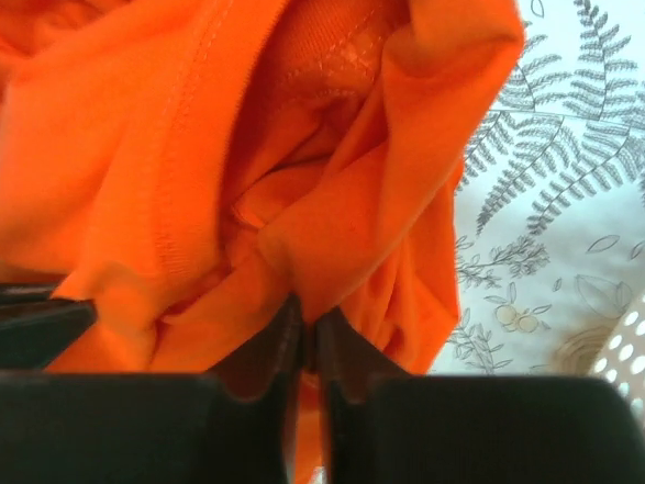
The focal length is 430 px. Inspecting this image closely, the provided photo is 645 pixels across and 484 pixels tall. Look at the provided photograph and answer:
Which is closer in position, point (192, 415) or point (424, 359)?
point (192, 415)

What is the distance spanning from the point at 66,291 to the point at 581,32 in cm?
21.2

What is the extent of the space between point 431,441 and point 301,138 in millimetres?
117

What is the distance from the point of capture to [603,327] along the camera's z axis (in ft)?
0.619

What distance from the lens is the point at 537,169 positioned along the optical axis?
18.0 centimetres

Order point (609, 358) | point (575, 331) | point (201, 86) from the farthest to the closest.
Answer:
point (575, 331)
point (609, 358)
point (201, 86)

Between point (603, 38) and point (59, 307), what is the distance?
0.220m

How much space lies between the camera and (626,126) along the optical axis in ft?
0.563

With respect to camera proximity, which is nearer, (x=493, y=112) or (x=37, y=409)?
(x=37, y=409)

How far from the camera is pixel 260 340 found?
0.323ft

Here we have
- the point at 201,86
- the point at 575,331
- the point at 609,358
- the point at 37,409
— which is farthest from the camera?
the point at 575,331

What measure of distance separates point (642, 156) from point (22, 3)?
245mm

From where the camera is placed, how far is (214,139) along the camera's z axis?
0.394 feet

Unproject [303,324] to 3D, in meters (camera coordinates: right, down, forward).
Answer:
(-0.005, 0.023, 0.119)

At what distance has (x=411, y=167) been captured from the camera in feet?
0.359

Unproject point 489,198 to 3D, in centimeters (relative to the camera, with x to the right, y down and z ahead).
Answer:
(7.1, -1.9, 18.5)

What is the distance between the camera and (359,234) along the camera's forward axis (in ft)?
0.375

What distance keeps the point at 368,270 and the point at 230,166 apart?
2.16 inches

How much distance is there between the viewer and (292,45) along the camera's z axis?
0.123m

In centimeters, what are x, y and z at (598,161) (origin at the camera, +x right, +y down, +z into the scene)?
(11.2, -3.2, 17.6)

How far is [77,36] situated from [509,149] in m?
0.167

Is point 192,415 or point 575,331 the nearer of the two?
point 192,415

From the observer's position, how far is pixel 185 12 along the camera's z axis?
0.423 ft
